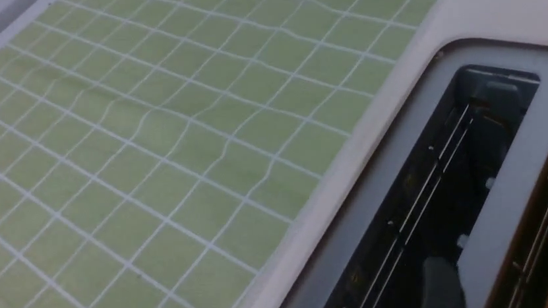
Prompt: Could you figure out which of the spot at pixel [390, 270] and the spot at pixel [60, 233] is farther away?
Response: The spot at pixel [60, 233]

Prompt: Measure how far the spot at pixel [60, 233] and the spot at pixel [442, 68] are from each other. Answer in m. Round it.
Response: 0.37 m

Prompt: what is distance of the spot at pixel [442, 68] to the camera
Answer in m. Round it.
Response: 0.24 m

Prompt: Which of the spot at pixel [291, 232] and the spot at pixel [183, 82] is the camera farther from?
Response: The spot at pixel [183, 82]

Prompt: Need depth of the spot at pixel [405, 261] from the camera. Answer in m. Round it.
Response: 0.21 m

